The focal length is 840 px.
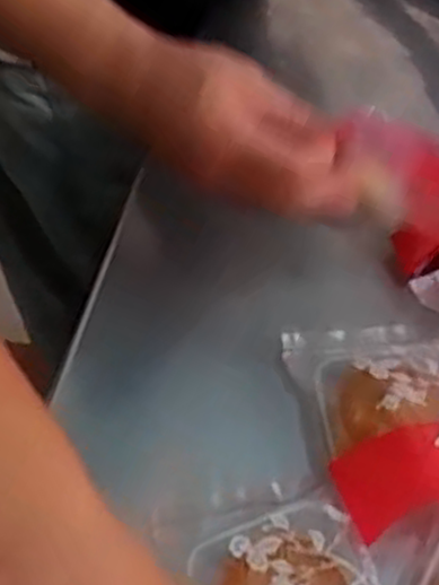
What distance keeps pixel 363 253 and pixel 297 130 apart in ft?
0.56

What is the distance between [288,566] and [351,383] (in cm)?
10.9

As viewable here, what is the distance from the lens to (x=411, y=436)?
445mm

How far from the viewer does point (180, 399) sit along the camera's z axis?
1.777ft

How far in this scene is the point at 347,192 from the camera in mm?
462

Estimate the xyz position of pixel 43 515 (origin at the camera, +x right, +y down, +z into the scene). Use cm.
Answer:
(-5.6, 7.0, 27.2)

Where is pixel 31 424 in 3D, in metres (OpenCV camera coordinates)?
(-0.064, 0.045, 0.291)

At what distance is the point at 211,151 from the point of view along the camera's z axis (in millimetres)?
452

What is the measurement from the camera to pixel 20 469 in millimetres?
282

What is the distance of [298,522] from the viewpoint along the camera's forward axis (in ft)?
1.45

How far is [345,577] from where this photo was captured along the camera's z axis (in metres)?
0.43

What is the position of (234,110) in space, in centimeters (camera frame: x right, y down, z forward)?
(0.8, -9.6, 43.9)

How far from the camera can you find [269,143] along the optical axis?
434 mm

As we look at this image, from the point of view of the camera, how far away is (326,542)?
43.7 centimetres
